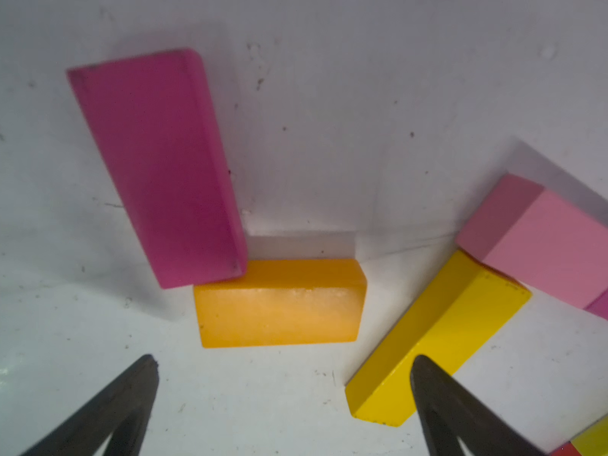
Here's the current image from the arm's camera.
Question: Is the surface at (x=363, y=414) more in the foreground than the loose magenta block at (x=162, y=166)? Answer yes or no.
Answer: no

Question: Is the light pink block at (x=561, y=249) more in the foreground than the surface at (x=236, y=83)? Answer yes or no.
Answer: no

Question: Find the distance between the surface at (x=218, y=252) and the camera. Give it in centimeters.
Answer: 7.8 centimeters.

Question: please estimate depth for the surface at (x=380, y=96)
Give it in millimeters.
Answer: I'd say 79 millimeters.

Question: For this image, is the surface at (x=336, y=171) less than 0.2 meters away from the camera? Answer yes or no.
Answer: yes

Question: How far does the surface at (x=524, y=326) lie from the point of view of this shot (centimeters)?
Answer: Around 13.9 centimeters.

